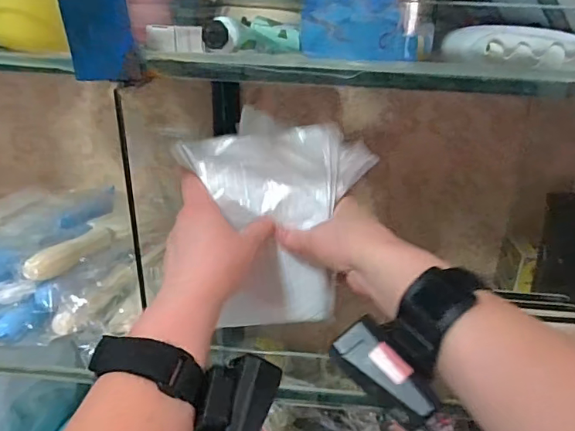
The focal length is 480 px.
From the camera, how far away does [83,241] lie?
17.22 inches

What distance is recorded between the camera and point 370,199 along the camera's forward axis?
1.938 ft

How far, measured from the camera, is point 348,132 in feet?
1.849

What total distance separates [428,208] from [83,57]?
0.422 m

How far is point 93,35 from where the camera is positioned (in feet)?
1.029

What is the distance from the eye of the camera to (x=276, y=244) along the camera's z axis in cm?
41.8

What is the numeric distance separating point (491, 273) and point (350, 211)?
1.052 ft

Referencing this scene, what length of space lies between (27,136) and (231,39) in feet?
1.347

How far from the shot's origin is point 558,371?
227mm

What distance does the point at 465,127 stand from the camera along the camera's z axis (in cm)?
55.4

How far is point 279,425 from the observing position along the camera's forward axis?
0.600m

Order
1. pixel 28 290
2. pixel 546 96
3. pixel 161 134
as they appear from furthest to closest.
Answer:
pixel 161 134 > pixel 546 96 > pixel 28 290

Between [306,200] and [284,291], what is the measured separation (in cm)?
8.4

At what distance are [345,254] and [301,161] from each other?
4.37 inches

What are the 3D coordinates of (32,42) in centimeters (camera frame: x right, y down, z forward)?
(-17.4, -11.7, 35.5)

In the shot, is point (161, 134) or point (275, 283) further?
point (161, 134)

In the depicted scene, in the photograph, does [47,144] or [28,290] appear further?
[47,144]

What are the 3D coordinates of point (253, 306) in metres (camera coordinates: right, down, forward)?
(-0.029, 0.083, 0.429)

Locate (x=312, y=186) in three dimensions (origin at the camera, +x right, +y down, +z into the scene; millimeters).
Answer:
(23, -24, 412)

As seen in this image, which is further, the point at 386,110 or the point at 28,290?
the point at 386,110

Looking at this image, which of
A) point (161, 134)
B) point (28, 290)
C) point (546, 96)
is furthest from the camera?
point (161, 134)

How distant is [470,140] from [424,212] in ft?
0.333

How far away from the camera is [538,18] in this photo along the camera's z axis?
320mm
